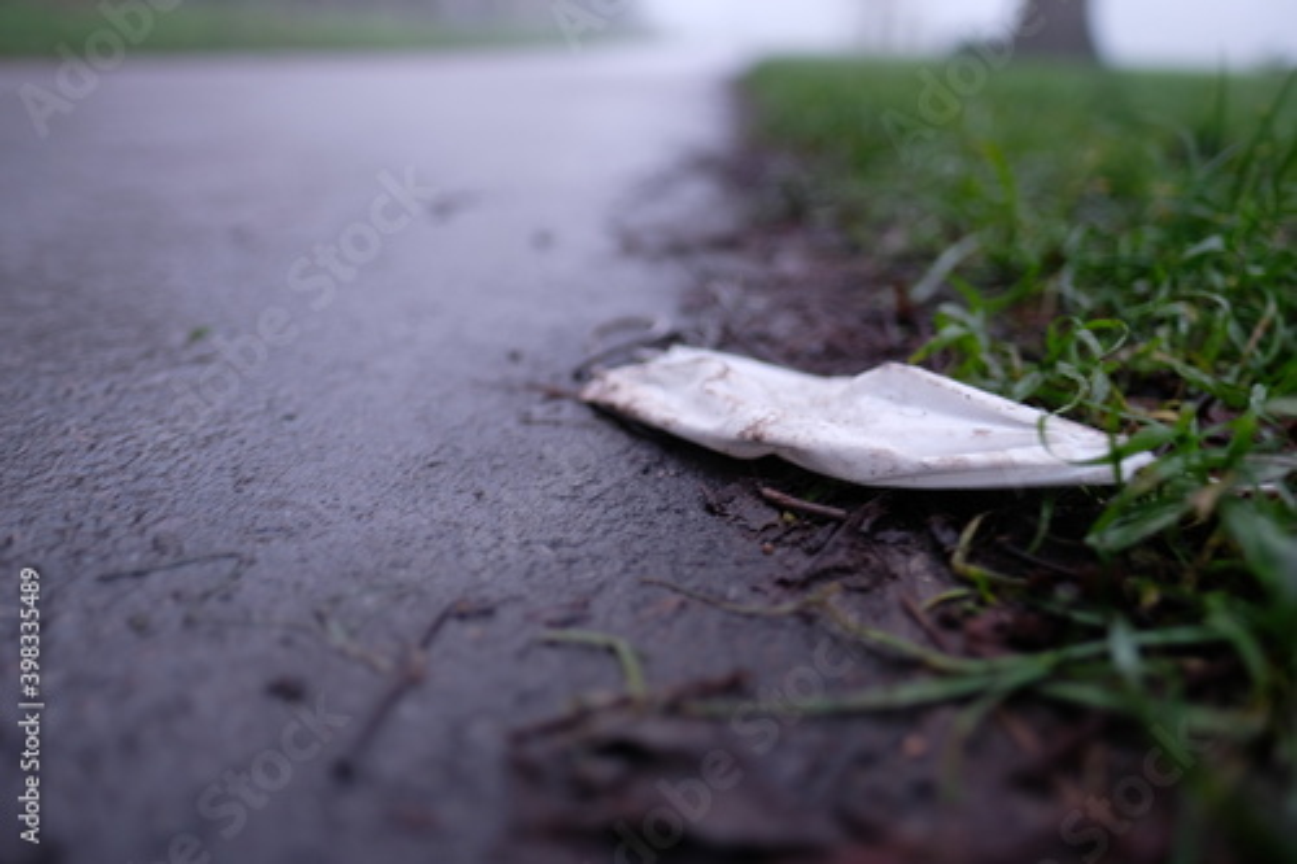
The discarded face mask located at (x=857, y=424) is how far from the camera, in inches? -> 11.9 in
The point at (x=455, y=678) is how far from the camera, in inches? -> 9.0 in
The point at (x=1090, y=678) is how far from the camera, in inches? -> 8.7 in
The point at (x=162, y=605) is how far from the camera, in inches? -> 9.6 in
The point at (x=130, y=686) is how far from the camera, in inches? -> 8.7 in
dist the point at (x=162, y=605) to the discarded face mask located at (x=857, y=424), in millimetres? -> 188 mm
